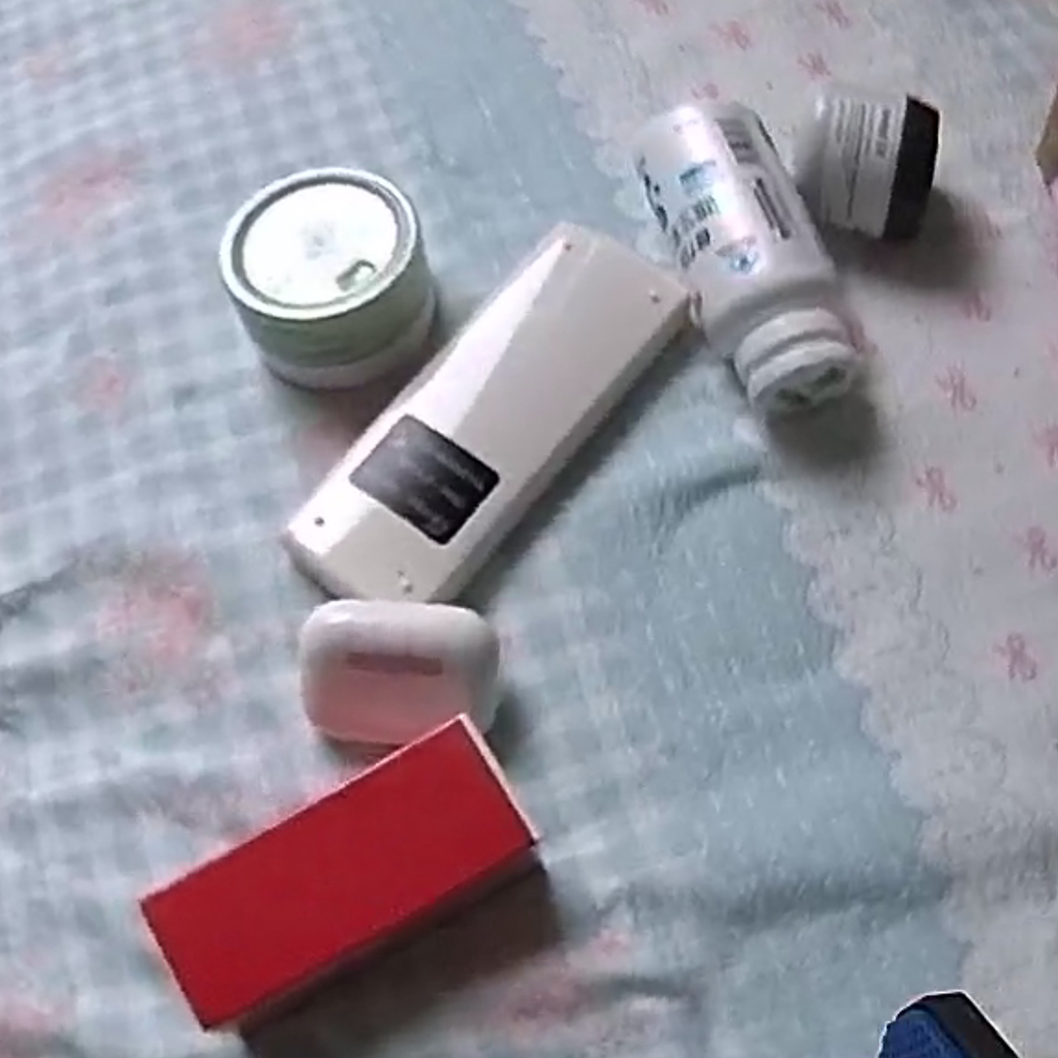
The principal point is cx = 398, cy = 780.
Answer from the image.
- Express the location of the white remote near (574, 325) relative to the camera as a 3D vector in cm, with the axes being x forward, y right, z down.
= (36.2, 5.4, -11.5)
